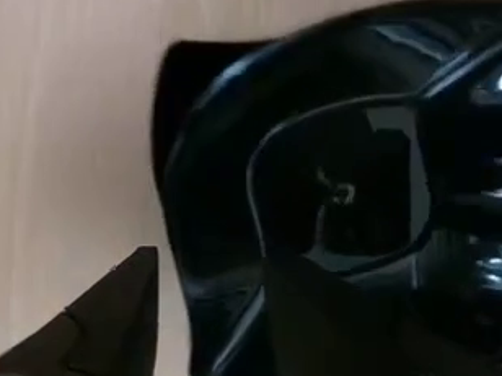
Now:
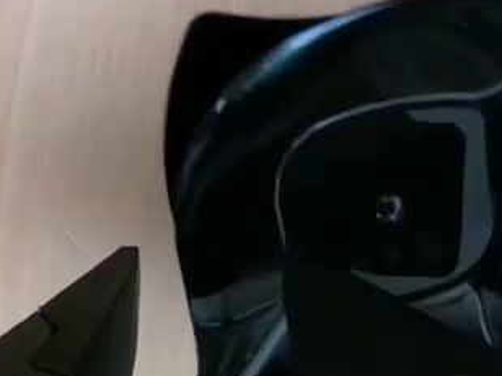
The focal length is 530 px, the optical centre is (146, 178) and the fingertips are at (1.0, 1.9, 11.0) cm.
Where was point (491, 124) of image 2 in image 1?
[419, 118]
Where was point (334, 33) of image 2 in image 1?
[284, 51]
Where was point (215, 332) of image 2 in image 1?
[201, 305]
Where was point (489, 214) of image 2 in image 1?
[427, 196]
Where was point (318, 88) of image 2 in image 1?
[275, 96]
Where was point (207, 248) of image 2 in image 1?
[194, 238]
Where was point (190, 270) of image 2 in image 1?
[176, 253]
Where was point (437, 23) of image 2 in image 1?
[367, 38]
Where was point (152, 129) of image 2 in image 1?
[141, 143]
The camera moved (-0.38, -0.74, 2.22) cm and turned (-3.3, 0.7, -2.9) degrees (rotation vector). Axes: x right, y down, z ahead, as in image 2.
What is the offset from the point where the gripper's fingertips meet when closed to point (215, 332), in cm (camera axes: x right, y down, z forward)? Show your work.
In image 1: (201, 305)
Lens distortion: small
Corrected for the turn = (201, 305) rotated by (3.3, -0.7, 2.9) degrees = (188, 275)
Shift in y = 275 - 332 = -57 px
Pixels from centre = 275 - 178 = 97 px
Depth = (focal length * move down - pixels from centre * move ahead) / shift = (530 * (-0.74) - 97 * 2.22) / (-57) = (-392.2 - 215.34) / (-57) = -607.54 / (-57) = 10.7 cm
Right of the camera = (x - centre x) * depth / focal length = (215 - 146) * 10.7 / 530 = 1.4 cm
Down from the camera = (y - centre y) * depth / focal length = (332 - 178) * 10.7 / 530 = 3.1 cm
From the fingertips = (right, down, depth) - fingertips = (1.4, 3.1, 10.7) - (1.0, 1.9, 11.0) = (0.4, 1.2, -0.3) cm
Between the fingers? maybe
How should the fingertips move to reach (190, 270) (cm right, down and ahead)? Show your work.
In image 1: (176, 253)
Lens distortion: small
Corrected for the turn = (176, 253) rotated by (3.3, -0.7, 2.9) degrees = (166, 223)
Shift in y = 223 - 270 = -47 px
Pixels from centre = 223 - 178 = 45 px
Depth = (focal length * move down - pixels from centre * move ahead) / shift = (530 * (-0.74) - 45 * 2.22) / (-47) = (-392.2 - 99.9) / (-47) = -492.1 / (-47) = 10.5 cm
Right of the camera = (x - centre x) * depth / focal length = (190 - 146) * 10.5 / 530 = 0.9 cm
Down from the camera = (y - centre y) * depth / focal length = (270 - 178) * 10.5 / 530 = 1.8 cm
From the fingertips = (right, down, depth) - fingertips = (0.9, 1.8, 10.5) - (1.0, 1.9, 11.0) = (-0.1, -0.1, -0.5) cm
Between the fingers? yes
